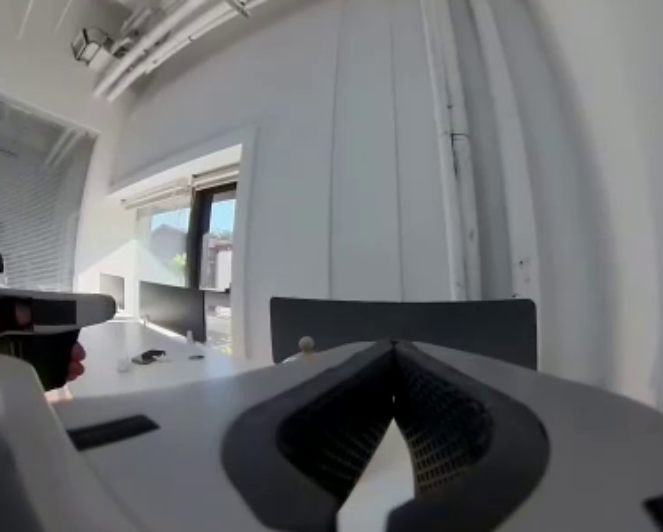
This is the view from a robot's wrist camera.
Operator: Which has the larger depth value, the point at (239,260) or the point at (329,315)? Use a full sentence.
Robot: Of the two, the point at (239,260) and the point at (329,315), the farther is the point at (239,260).
Operator: Next: the point at (571,319) or the point at (228,266), which is closer to the camera? Use a full sentence.
Robot: Between the point at (228,266) and the point at (571,319), the nearer to the camera turns out to be the point at (571,319).
Operator: What's the z-distance of the point at (400,134) from the camera, in cm? Use a full sentence.
Robot: The point at (400,134) appears at a camera distance of 95.7 cm.
Operator: Find the depth of the point at (633,262). Report lengths in cm. Use a full sentence.
Robot: The point at (633,262) appears at a camera distance of 42.1 cm.
Operator: Find the distance between the point at (429,64) and the point at (571,319). Report lengths in cm. Use a full sentence.
Robot: Going straight from the point at (429,64) to the point at (571,319) covers 108.5 cm.
Operator: The point at (429,64): more than 130 cm from the lens or not?
Robot: no
Operator: Distance of the point at (400,134) relative to the point at (633,262), in cm? Use a full sentence.
Robot: From the point at (633,262) to the point at (400,134) it is 91.2 cm.
